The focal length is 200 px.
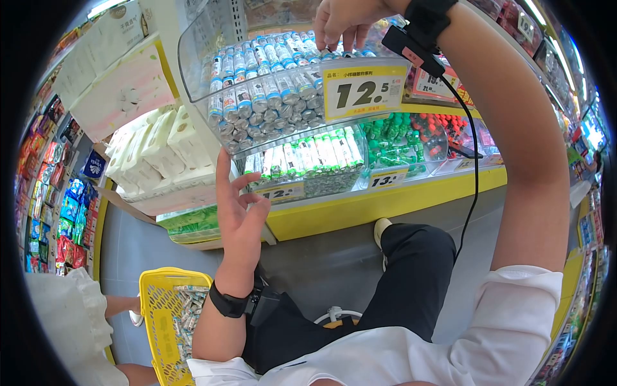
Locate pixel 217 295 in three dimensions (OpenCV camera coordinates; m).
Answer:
(-0.135, 0.131, 0.223)

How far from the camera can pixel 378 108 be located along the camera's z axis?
0.660 feet

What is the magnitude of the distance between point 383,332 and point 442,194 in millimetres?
871

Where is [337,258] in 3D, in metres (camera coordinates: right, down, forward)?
(0.090, 0.246, 0.812)

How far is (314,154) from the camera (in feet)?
1.267

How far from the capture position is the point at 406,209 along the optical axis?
2.801 feet

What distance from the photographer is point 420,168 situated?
0.508 m

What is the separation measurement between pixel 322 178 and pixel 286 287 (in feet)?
1.812

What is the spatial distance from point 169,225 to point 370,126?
0.698 metres

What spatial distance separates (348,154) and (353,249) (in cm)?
54.7

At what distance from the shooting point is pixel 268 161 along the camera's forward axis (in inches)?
14.17

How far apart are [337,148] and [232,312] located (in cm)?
35.1

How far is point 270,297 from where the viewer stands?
25.3cm

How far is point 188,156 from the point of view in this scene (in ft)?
0.987

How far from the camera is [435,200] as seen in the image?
0.891 m

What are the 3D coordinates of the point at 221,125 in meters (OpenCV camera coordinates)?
(-0.096, -0.076, 0.175)

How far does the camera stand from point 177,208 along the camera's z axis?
1.358 ft
